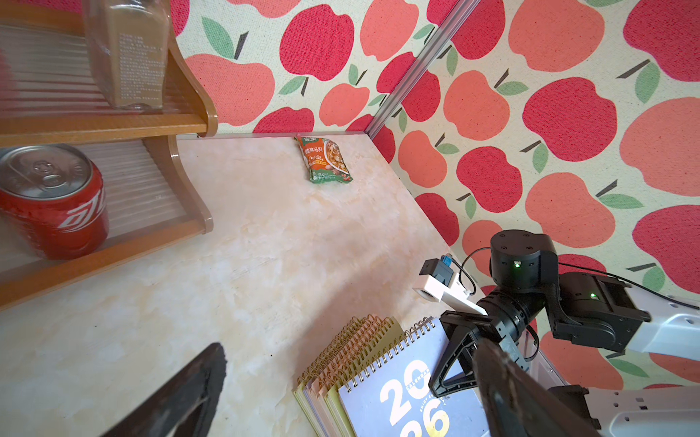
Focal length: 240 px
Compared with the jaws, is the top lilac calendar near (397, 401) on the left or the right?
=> right
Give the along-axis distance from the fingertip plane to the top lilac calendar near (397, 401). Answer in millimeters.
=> Close to 91 millimeters.
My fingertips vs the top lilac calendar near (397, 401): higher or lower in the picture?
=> The fingertips are higher in the picture.
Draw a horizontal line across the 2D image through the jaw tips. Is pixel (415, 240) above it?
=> Yes.
